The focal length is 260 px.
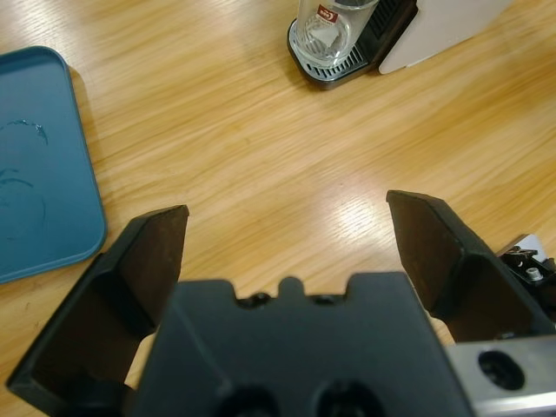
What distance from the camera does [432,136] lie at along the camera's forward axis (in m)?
0.332

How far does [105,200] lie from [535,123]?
56.5 centimetres

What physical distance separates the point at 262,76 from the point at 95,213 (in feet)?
0.789

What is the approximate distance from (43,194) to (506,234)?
0.550 m

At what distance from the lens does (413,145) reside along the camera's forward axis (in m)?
0.327

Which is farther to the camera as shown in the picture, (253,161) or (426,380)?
(253,161)

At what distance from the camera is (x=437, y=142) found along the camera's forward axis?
1.089 ft

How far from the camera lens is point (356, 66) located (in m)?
0.296

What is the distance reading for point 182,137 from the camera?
289 mm

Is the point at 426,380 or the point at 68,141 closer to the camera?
the point at 426,380

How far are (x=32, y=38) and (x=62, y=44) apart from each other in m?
0.036

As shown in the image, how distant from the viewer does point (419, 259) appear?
3.78 inches

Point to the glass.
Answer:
[333, 30]

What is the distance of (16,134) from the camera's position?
0.263 m

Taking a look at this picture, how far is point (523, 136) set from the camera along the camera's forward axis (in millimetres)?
351

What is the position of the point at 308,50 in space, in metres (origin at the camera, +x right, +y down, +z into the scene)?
(0.027, -0.186, 0.275)

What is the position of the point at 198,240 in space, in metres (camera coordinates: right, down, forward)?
(-0.094, 0.017, 0.284)

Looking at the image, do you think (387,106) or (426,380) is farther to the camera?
(387,106)
